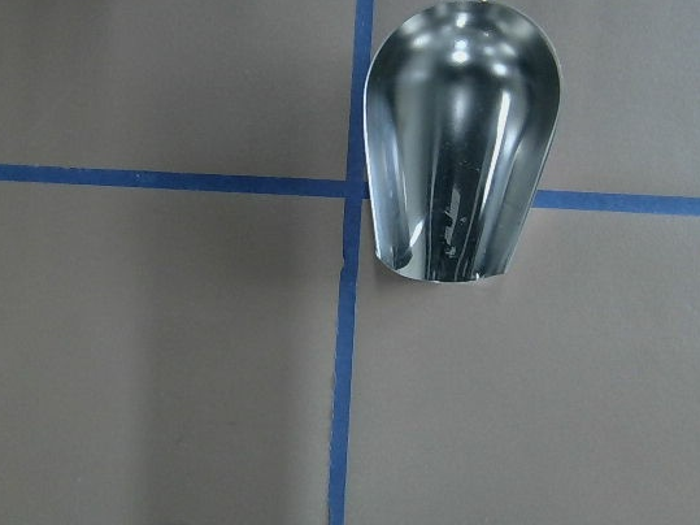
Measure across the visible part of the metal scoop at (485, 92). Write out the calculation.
Physical size ≈ 9.7 cm
Edges: (364, 92), (560, 92)
Size in pixels = 560 − 364 = 196 px
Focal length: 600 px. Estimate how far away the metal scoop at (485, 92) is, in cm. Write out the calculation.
Depth = focal length × physical size / size in pixels = 600 × 9.7 / 196 = 29.7 cm
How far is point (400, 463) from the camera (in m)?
0.343
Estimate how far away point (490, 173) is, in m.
0.308
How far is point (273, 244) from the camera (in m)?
0.349
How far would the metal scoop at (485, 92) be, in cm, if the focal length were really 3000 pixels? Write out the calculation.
Depth = focal length × physical size / size in pixels = 3000 × 9.7 / 196 = 148.5 cm
